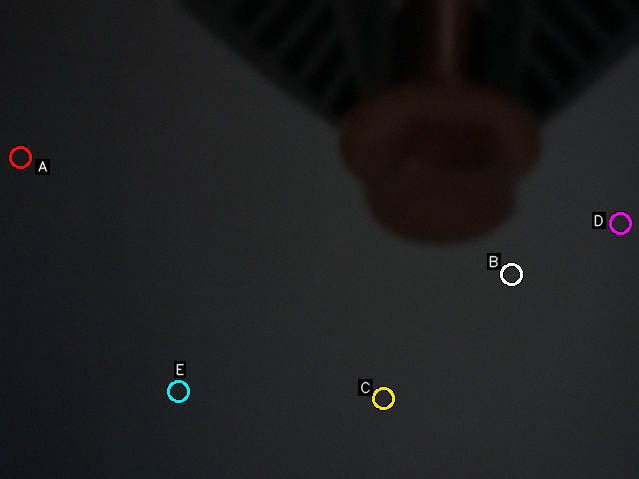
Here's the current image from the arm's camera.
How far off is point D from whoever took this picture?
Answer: approximately 10.8 inches
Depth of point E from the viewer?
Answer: approximately 10.5 inches
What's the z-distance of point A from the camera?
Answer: approximately 10.4 inches
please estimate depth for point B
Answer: approximately 10.7 inches
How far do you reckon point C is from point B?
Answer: approximately 4.2 inches
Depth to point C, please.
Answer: approximately 10.6 inches
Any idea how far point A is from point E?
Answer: approximately 6.5 inches
